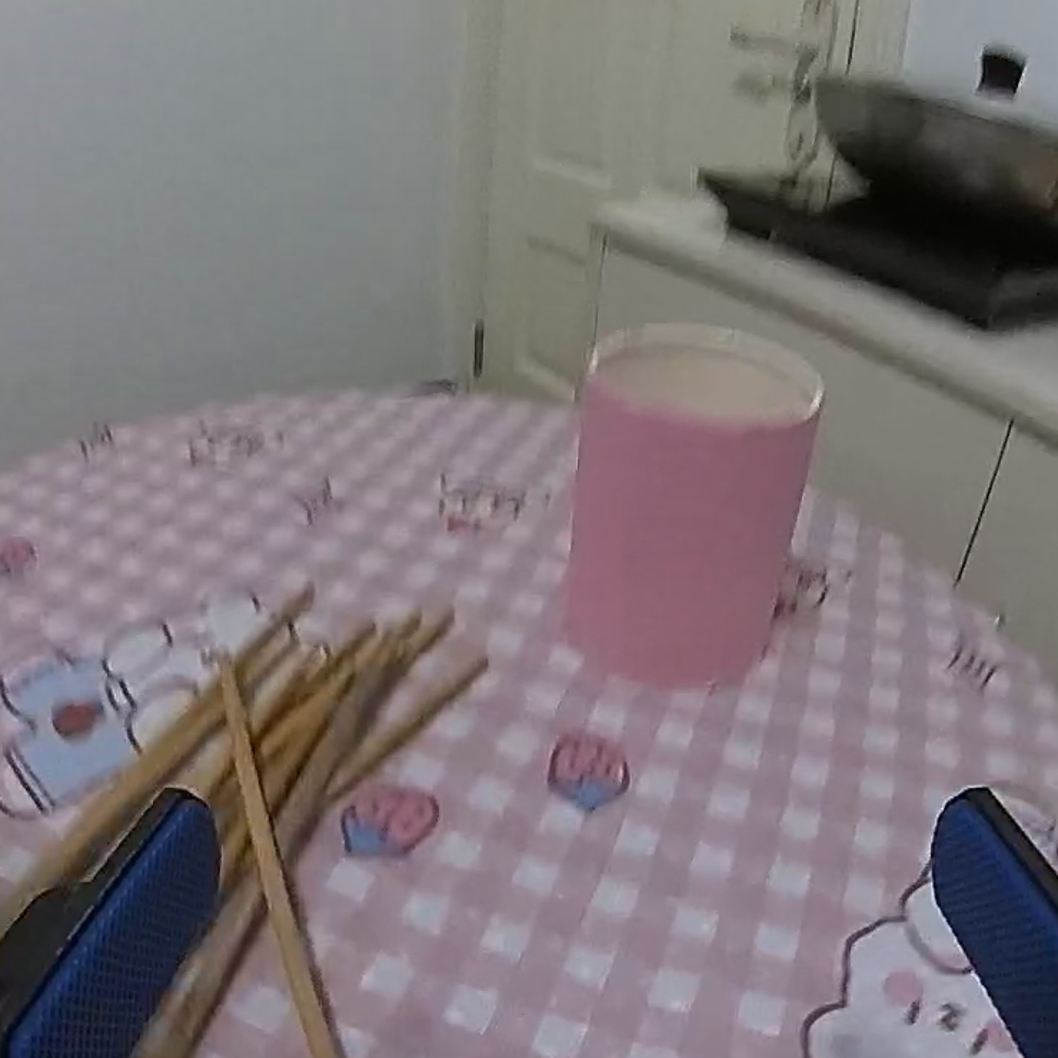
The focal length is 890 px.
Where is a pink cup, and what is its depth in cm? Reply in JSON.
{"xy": [691, 421], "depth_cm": 25.8}
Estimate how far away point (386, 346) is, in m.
1.829
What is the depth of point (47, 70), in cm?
114.1
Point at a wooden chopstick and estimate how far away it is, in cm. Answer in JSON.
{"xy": [326, 1047], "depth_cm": 18.3}
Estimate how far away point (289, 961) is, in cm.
20.3
